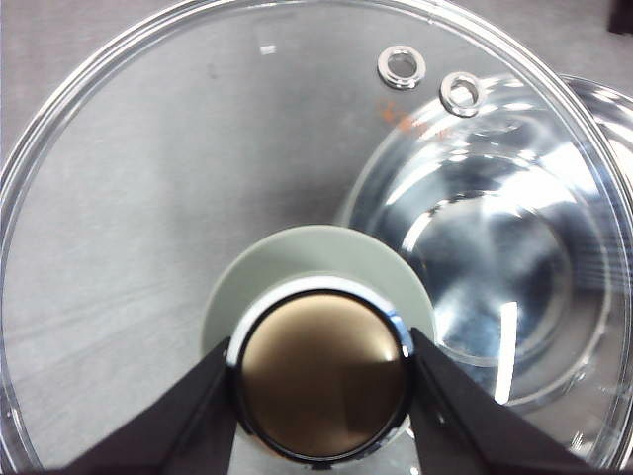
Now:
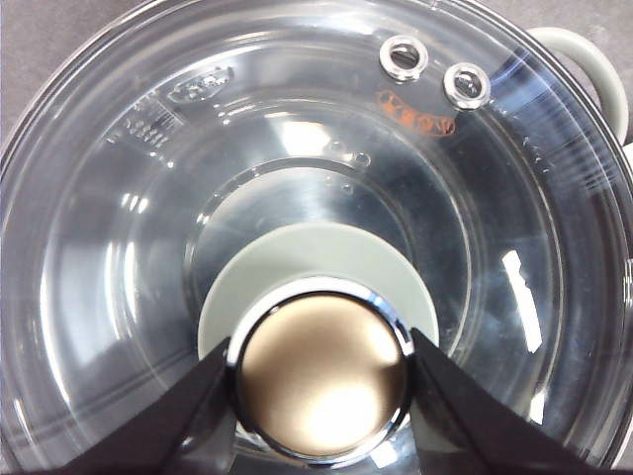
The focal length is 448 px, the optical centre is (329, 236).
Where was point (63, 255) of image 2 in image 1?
[393, 190]
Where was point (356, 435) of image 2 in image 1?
moved
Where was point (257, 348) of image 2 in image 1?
moved
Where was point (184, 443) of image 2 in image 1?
on the gripper
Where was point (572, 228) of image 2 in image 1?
out of view
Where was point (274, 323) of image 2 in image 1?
moved
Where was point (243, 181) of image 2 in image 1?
[464, 196]
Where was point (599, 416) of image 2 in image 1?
out of view
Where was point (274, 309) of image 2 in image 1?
moved
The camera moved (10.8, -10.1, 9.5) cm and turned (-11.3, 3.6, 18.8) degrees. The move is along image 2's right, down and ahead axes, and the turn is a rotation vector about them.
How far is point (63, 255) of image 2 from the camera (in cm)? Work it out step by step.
In image 1: (393, 190)
Lens distortion: small
With the camera's turn undone = (393, 190) rotated by (11.3, -3.6, -18.8) degrees = (333, 85)
Shift in x = 333 - 63 = 270 px
Pixels from centre = 333 - 329 = 4 px
Depth = (focal length × move right - pixels from centre × move ahead) / shift = (448 × 10.8 - 4 × 9.5) / 270 = (4838.4 - 38) / 270 = 4800.4 / 270 = 17.8 cm
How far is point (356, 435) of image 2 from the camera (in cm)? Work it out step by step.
In image 1: it moved, so can't triangulate
Estimated depth ≈ 10.5 cm
